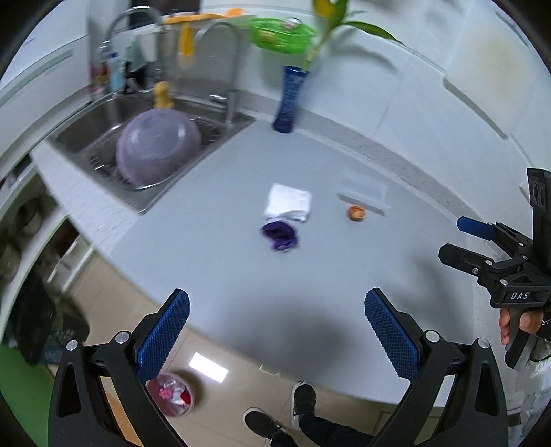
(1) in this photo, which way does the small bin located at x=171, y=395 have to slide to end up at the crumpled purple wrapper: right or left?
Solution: Right
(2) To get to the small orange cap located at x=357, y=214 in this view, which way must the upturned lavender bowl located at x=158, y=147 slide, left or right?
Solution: Right
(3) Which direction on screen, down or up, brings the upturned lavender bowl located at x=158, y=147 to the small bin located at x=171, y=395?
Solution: Down
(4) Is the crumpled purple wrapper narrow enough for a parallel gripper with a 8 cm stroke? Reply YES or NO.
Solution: YES
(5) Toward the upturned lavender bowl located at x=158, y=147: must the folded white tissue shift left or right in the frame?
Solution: Left
